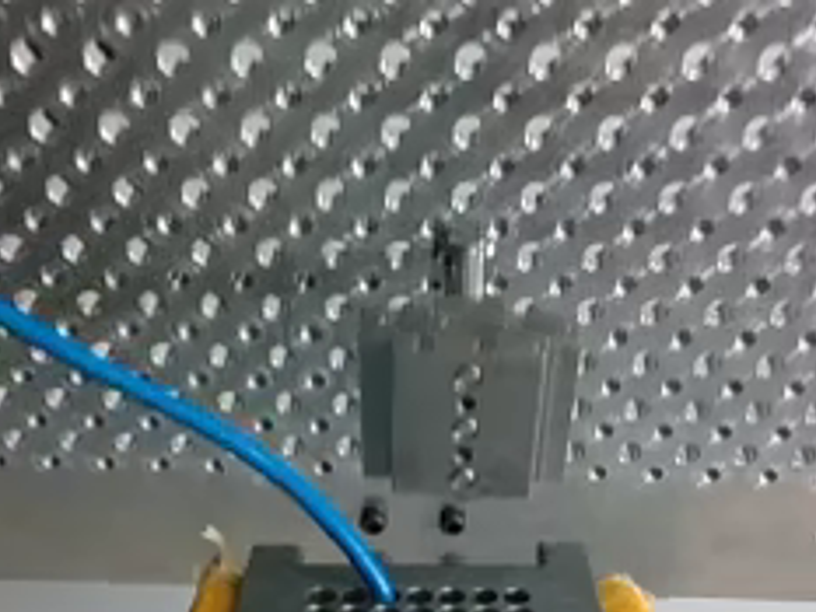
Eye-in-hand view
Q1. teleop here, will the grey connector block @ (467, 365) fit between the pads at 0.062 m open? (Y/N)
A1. Y

